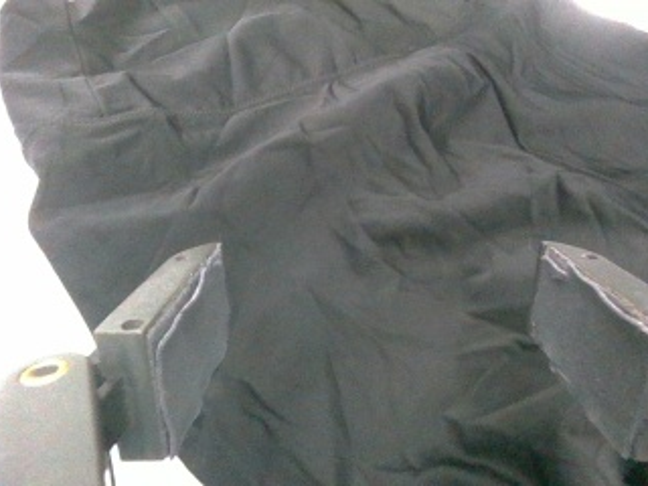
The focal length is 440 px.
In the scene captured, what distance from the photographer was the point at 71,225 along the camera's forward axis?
0.558 feet

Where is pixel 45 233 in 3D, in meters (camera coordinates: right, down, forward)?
(-0.104, -0.003, 0.167)

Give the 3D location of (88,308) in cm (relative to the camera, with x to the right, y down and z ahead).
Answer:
(-8.1, 2.3, 15.3)

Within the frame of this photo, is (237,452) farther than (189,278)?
Yes

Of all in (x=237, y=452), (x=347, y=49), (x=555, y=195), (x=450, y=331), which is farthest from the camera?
(x=347, y=49)

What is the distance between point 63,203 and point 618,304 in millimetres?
185

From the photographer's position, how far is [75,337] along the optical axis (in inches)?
5.84

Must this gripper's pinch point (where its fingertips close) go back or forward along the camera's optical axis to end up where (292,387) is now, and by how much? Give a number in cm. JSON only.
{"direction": "forward", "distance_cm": 3.4}

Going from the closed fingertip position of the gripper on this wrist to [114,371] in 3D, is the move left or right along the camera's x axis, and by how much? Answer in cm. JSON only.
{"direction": "left", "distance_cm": 4.4}

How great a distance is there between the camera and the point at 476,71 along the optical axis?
0.848 feet

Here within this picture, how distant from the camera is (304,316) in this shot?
0.531 feet

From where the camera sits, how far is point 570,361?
8.2cm

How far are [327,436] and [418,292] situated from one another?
0.065 meters

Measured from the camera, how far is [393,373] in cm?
15.5

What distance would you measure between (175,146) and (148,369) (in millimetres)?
150

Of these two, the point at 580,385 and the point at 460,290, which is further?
the point at 460,290

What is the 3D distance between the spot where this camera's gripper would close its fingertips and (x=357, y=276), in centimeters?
6.1

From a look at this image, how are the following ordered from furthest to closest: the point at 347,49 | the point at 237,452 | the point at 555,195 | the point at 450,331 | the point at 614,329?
the point at 347,49 → the point at 555,195 → the point at 450,331 → the point at 237,452 → the point at 614,329

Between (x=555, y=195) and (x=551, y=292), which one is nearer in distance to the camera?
(x=551, y=292)

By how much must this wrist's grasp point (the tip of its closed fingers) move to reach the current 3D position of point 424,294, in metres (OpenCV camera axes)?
(0.027, 0.013, 0.060)

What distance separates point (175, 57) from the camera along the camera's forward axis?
230 millimetres

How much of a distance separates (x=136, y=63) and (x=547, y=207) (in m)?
0.216

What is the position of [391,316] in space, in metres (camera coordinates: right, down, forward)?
(0.026, 0.028, 0.166)

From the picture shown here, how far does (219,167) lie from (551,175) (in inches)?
6.44

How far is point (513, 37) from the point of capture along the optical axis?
28.5 centimetres

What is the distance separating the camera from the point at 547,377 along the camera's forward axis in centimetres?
16.0

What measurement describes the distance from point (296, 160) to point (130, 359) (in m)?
0.148
